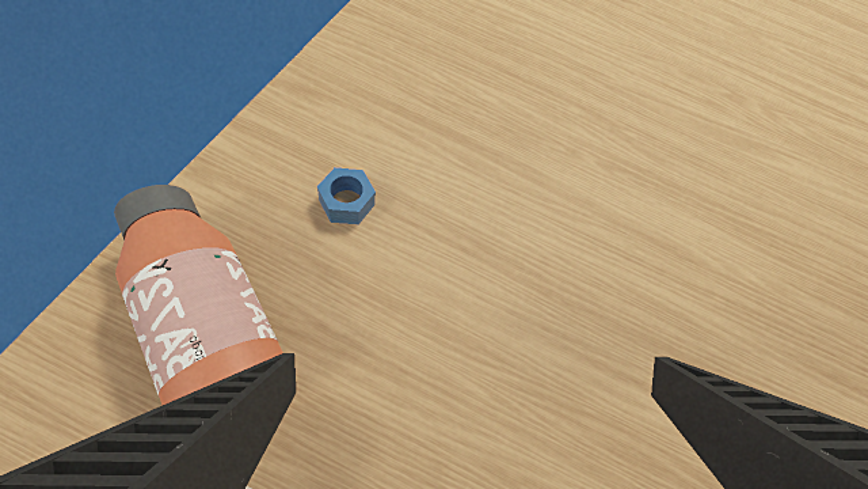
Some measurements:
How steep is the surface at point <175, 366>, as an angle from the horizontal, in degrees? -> 26
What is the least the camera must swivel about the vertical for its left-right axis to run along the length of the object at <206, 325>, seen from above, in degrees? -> 58
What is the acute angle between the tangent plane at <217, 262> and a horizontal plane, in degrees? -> 45
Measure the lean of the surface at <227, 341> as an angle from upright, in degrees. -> 69
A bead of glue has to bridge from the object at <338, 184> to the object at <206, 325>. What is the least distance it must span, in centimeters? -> 5
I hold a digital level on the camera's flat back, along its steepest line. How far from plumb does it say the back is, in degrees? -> 62
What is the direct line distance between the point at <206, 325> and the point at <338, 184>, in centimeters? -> 10
